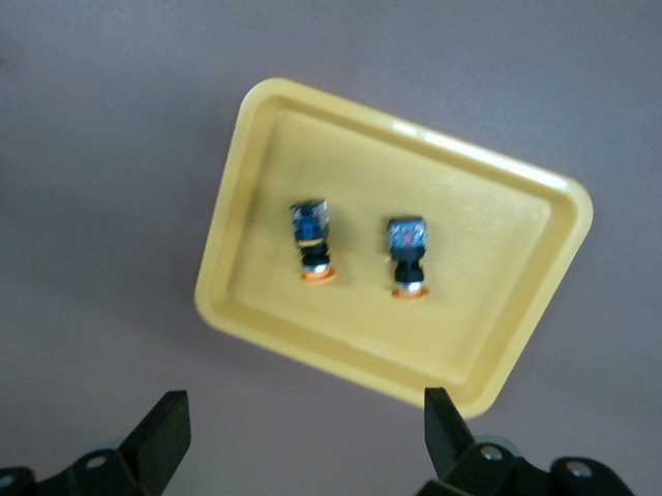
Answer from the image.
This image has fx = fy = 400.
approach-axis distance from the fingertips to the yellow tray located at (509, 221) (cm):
22.7
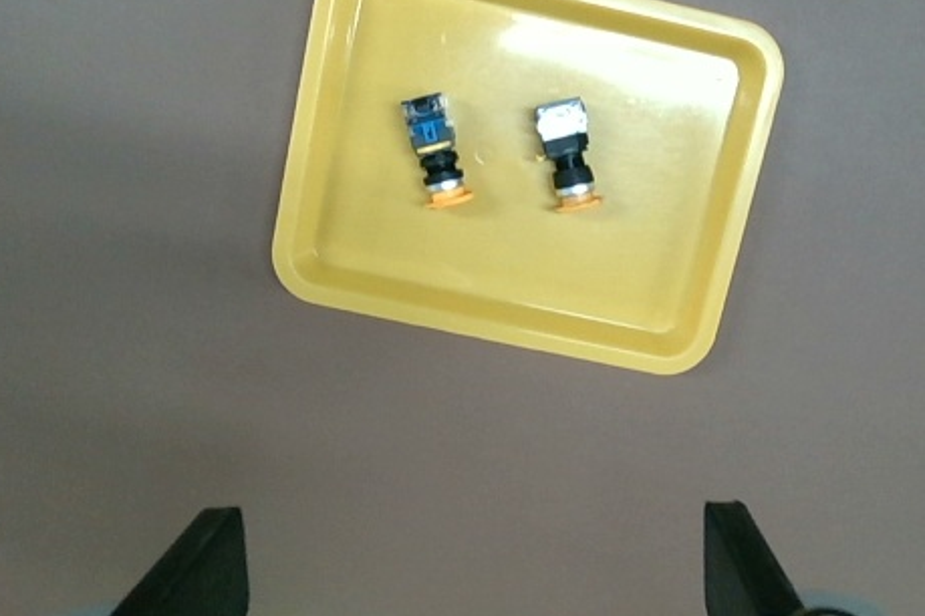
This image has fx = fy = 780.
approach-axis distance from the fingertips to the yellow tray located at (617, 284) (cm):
43.5
